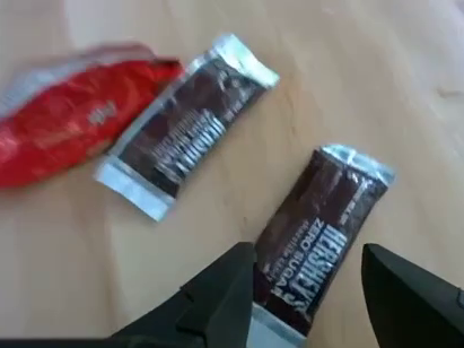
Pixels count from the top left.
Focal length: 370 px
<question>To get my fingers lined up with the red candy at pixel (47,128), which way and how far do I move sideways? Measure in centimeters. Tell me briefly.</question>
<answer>9.4 cm to the left or so.</answer>
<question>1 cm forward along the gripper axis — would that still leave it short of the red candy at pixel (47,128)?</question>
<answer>Yes</answer>
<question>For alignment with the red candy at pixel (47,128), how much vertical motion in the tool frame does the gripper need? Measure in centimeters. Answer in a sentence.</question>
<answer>The red candy at pixel (47,128) is 3.5 cm up.</answer>
